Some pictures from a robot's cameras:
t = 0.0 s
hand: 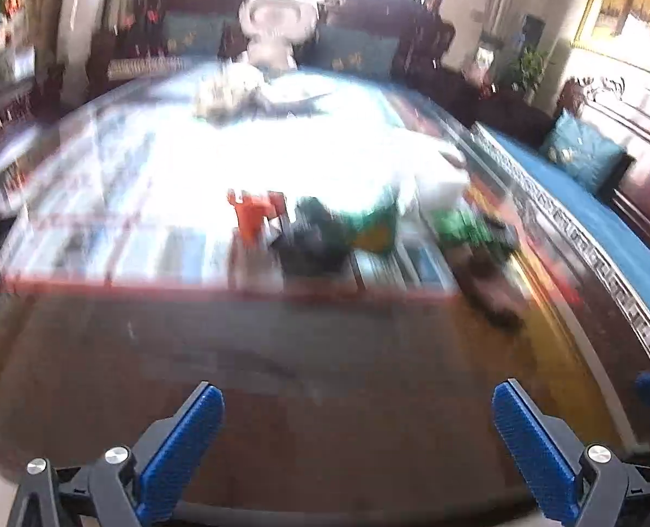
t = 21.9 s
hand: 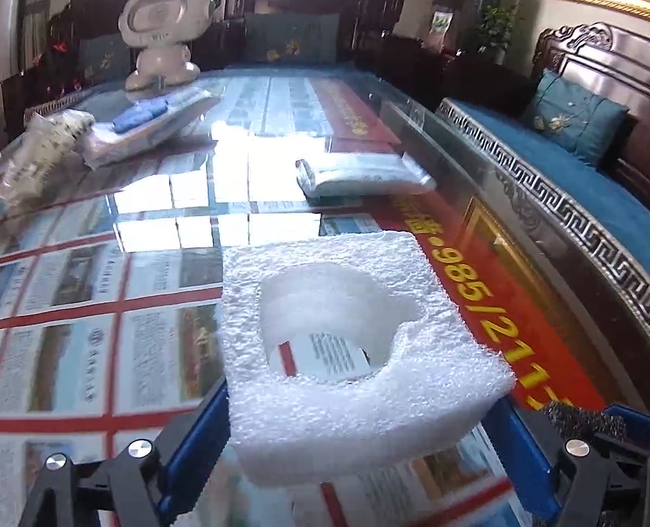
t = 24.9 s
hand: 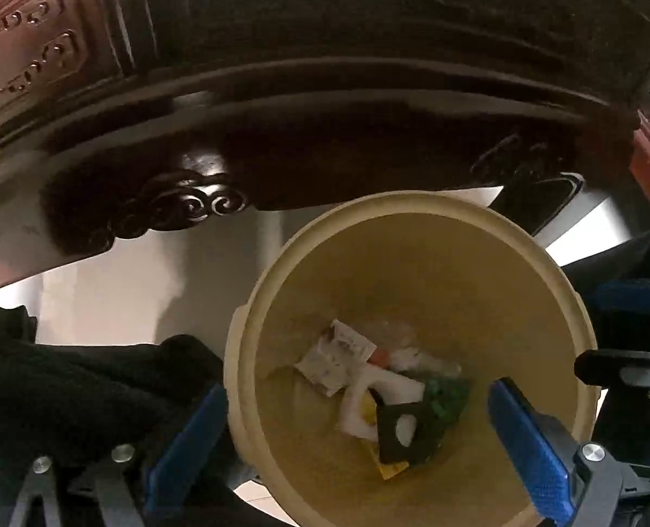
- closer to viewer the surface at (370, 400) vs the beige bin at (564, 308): the beige bin at (564, 308)
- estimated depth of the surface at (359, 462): 36.8cm
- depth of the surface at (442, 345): 41.7cm
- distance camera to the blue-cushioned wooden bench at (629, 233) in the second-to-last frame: 58.2cm
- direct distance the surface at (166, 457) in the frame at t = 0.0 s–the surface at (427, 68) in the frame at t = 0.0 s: 207.3cm
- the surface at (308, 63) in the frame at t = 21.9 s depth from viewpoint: 157.5cm
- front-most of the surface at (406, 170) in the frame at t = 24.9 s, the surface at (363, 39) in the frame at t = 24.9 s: the surface at (363, 39) in the frame at t = 24.9 s
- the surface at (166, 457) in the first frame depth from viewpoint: 6.8cm
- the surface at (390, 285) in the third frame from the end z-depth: 28.5cm
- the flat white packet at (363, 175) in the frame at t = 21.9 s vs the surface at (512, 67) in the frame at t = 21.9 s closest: the flat white packet at (363, 175) in the frame at t = 21.9 s
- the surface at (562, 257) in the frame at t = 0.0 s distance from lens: 41.9cm
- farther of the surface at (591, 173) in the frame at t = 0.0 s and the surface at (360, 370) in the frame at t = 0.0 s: the surface at (591, 173) in the frame at t = 0.0 s
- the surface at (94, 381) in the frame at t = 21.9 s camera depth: 14.7cm
